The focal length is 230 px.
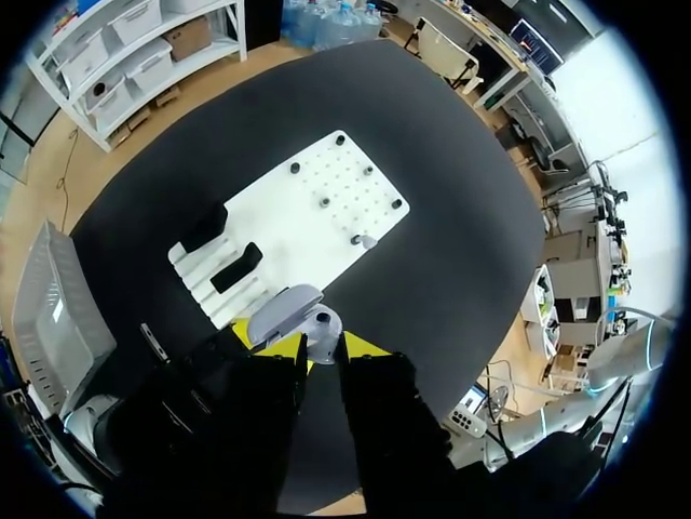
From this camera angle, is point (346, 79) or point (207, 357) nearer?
point (207, 357)

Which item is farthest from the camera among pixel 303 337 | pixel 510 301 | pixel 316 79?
pixel 510 301

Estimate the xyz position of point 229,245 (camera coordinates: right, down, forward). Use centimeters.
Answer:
(-12.1, -0.8, 25.1)

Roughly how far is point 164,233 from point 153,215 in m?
0.034

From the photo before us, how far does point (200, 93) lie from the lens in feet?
3.335

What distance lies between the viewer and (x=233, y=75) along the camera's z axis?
42.38 inches

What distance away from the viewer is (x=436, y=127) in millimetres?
356

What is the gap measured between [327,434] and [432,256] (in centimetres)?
29.8

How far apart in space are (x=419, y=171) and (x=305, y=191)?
0.186 m

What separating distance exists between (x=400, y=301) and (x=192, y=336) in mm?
273

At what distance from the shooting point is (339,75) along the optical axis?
0.328m

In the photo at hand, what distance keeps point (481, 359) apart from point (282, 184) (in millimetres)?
434

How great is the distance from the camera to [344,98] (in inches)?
12.58

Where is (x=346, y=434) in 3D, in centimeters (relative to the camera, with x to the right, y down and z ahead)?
(2.0, 26.0, 25.0)

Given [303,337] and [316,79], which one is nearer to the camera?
[303,337]

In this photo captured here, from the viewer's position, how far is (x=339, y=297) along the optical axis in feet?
0.905

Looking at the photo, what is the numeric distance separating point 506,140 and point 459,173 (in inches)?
66.63

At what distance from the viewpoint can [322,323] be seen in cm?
11.2

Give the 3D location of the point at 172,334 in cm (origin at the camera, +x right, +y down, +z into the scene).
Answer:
(-20.2, 10.4, 22.4)

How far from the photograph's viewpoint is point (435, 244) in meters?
0.315

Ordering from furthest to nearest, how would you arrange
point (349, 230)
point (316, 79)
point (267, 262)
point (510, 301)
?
point (510, 301)
point (316, 79)
point (349, 230)
point (267, 262)

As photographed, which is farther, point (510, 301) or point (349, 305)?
point (510, 301)

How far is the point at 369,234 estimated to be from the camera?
29.0cm
